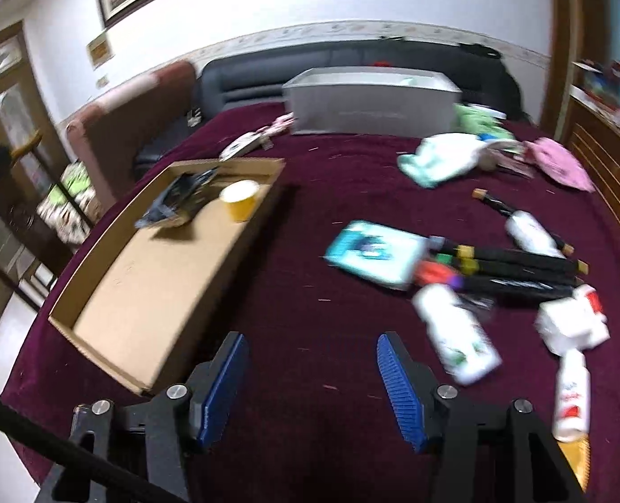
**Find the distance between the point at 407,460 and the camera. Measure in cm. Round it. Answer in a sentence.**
The point at 407,460 has a depth from the camera of 14 centimetres.

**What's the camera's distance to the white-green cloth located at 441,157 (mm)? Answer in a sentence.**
From the viewpoint of this photo, the white-green cloth located at 441,157 is 333 millimetres away.

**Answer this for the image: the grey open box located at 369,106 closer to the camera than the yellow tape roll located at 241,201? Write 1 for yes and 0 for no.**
0

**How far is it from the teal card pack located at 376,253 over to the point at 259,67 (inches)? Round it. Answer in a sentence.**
The real-world distance between the teal card pack located at 376,253 and the point at 259,67 is approximately 57 inches.

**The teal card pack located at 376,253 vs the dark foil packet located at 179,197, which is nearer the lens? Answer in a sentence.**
Of the teal card pack located at 376,253 and the dark foil packet located at 179,197, nearest the camera position is the teal card pack.

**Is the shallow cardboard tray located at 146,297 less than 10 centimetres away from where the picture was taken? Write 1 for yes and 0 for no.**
0

